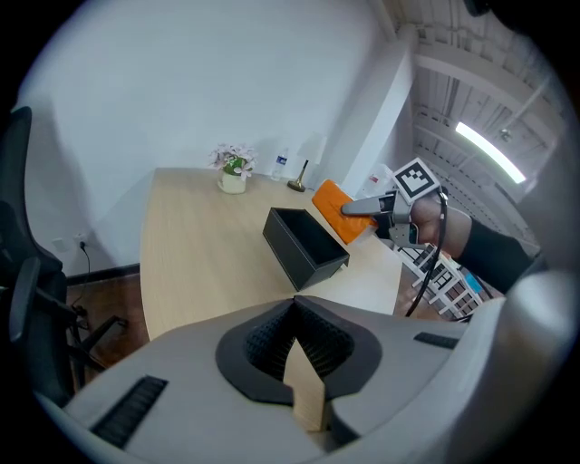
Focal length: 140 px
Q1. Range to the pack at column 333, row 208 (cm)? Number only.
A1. 28.9

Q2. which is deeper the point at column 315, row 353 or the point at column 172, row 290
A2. point at column 172, row 290

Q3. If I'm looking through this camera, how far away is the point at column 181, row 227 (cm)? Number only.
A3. 28.4

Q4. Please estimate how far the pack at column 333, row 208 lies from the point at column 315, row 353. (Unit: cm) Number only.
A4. 26.4

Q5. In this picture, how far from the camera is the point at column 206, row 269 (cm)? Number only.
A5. 23.8

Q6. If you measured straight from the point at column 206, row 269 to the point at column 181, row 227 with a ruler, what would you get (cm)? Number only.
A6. 14.0

